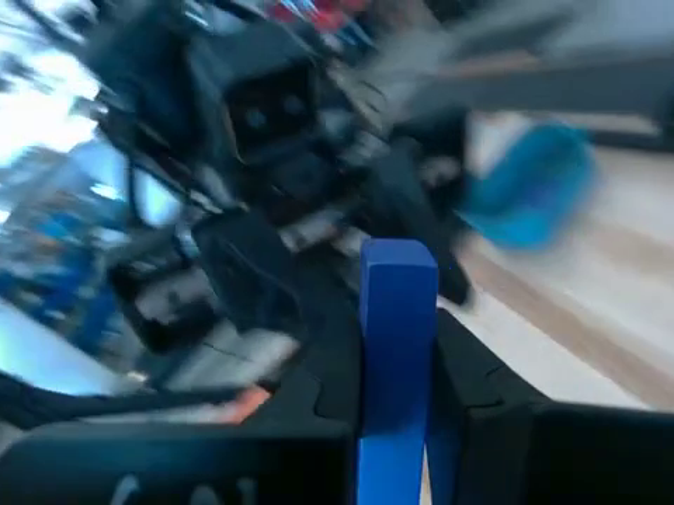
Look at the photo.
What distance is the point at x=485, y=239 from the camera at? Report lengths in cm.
About 59.8 centimetres
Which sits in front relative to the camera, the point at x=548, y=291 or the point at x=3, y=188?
The point at x=548, y=291
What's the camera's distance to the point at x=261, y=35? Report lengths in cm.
About 19.1 centimetres
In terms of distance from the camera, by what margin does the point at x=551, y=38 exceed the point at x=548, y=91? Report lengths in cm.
About 51.3 centimetres
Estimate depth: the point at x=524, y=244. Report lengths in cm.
About 51.8 centimetres
